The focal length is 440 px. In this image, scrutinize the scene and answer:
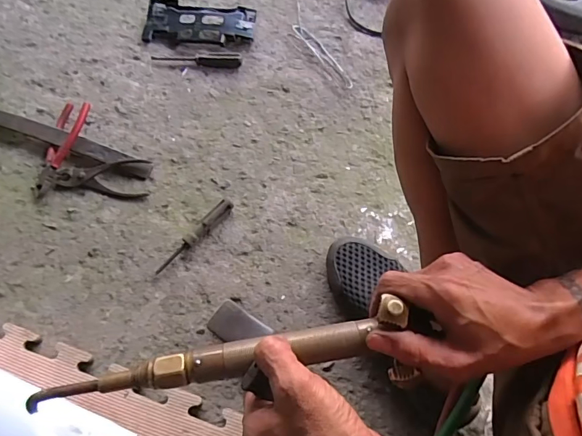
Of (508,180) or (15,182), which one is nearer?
(508,180)

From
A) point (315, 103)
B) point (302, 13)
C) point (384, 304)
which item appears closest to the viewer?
point (384, 304)

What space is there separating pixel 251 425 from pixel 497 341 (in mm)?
181

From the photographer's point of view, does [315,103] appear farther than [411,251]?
Yes

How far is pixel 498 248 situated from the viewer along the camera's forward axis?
35.6 centimetres

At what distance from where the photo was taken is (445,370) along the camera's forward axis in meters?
0.307

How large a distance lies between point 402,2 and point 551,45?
121 millimetres

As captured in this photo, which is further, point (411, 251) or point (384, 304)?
point (411, 251)

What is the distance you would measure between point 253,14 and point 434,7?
22.93 inches

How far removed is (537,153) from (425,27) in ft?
0.427

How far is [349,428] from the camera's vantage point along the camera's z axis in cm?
27.5

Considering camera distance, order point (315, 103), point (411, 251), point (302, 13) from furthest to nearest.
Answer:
point (302, 13) → point (315, 103) → point (411, 251)

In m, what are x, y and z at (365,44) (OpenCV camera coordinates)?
(0.143, -0.335, 0.842)

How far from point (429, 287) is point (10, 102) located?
0.790m

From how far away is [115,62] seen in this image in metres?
0.814

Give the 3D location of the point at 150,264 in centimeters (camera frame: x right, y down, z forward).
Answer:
(-20.9, 6.9, 65.2)

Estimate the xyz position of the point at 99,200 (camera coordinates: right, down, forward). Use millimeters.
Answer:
(-302, -27, 696)

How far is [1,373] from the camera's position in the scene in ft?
1.748

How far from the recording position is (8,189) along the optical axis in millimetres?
708

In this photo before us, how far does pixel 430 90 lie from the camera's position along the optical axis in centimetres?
35.3

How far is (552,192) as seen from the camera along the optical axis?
0.334 metres

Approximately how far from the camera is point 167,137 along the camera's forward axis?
74.7 cm

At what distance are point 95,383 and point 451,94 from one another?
1.174ft
